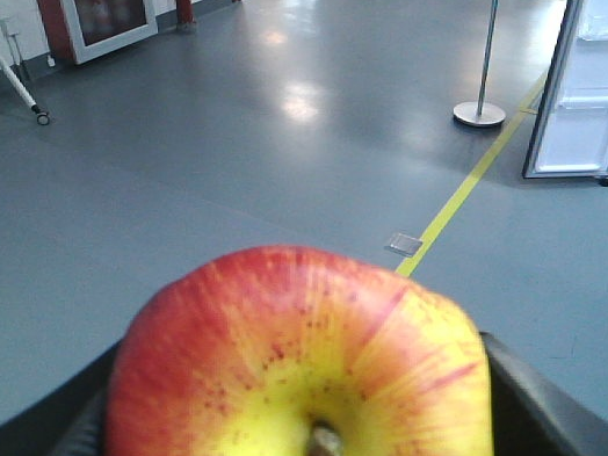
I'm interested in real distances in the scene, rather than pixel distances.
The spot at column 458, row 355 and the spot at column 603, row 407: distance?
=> About 1.73 m, straight-line.
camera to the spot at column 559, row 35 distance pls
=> Roughly 2.10 m from the viewpoint.
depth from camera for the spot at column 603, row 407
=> Maybe 1.55 m.
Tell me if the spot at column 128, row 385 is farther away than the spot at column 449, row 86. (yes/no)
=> no
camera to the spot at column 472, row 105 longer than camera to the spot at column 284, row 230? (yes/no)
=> yes
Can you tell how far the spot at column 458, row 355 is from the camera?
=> 0.09 m.
